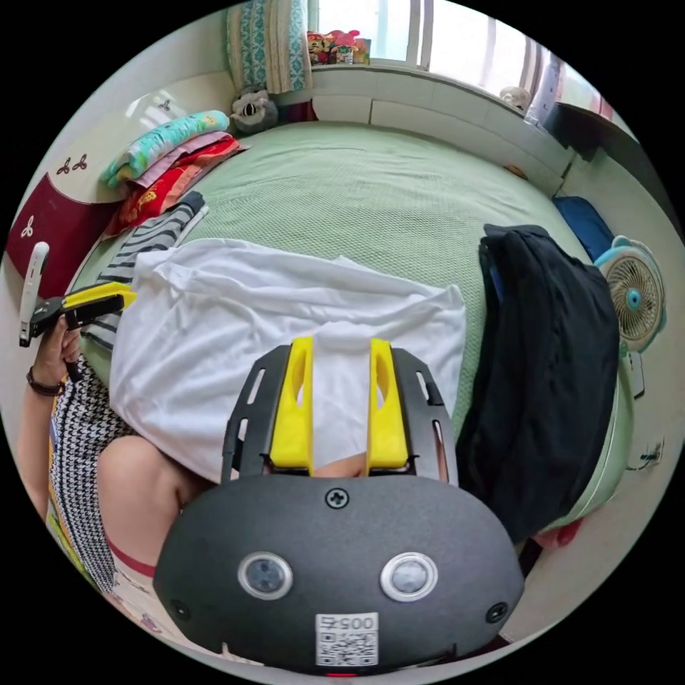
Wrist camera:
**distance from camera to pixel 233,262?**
The depth is 27.4 centimeters.

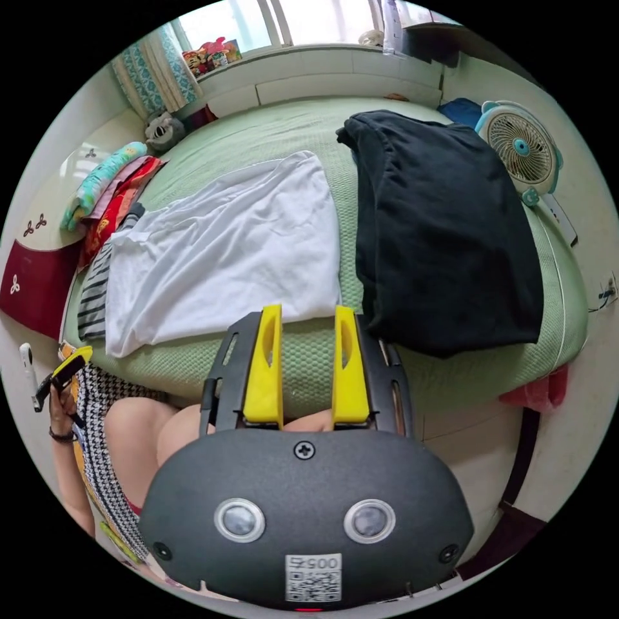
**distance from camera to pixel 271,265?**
The depth is 23.8 centimeters.

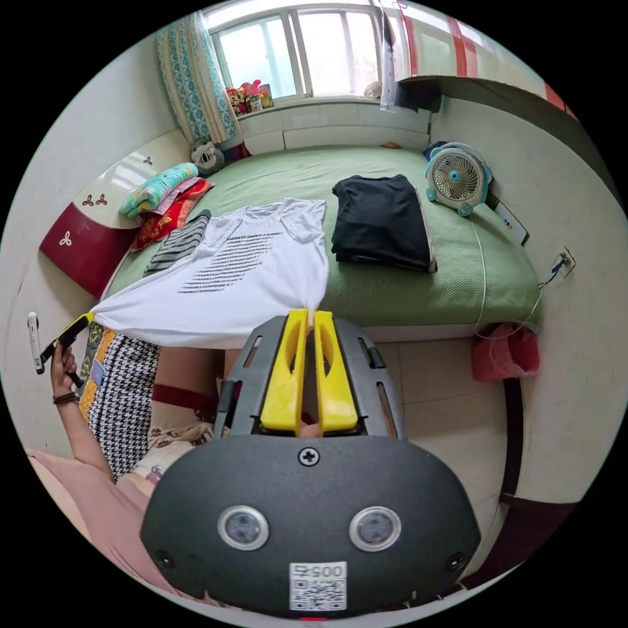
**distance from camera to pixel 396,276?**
The depth is 44.3 centimeters.

